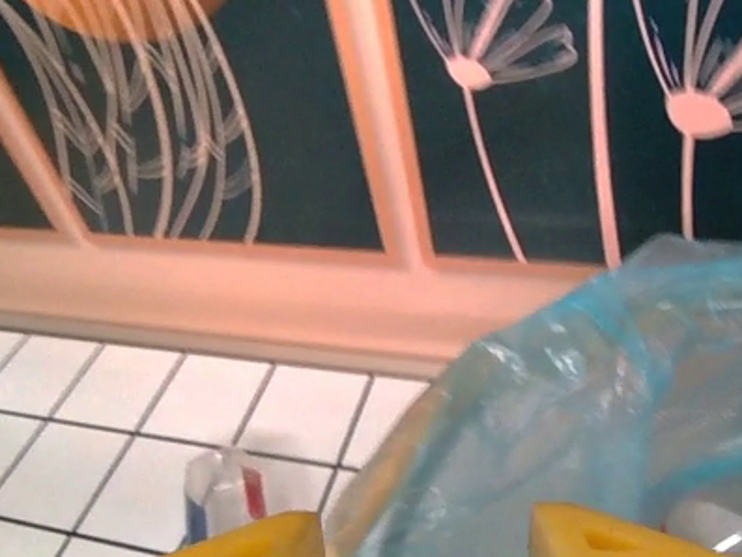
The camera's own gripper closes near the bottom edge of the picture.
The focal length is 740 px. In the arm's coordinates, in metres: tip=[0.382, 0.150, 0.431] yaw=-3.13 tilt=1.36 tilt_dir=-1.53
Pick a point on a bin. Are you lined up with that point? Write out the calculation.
Bin: pixel (557, 378)
Going straight down, the gripper lands: below the image
Error right in the image ≈ 0.037 m
Error up in the image ≈ 0.146 m
Image right, in the arm's axes = (cos(yaw), sin(yaw)) = (cos(-3.13), sin(-3.13)) = (-1.000, -0.012)
Image up, in the arm's axes = (-sin(yaw), cos(yaw)) = (0.012, -1.000)
Move = error right · image right + error up · image up = 0.037 · (-1.000, -0.012) + 0.146 · (0.012, -1.000) = (-0.035, -0.146) m
Target = tip + move = (0.382, 0.150) + (-0.035, -0.146) = (0.347, 0.004) m
Distance to move = √((-0.035)² + (-0.146)²) = 0.150 m
Lined up (within 0.02 m)? 0.150 ≥ 0.02, so no
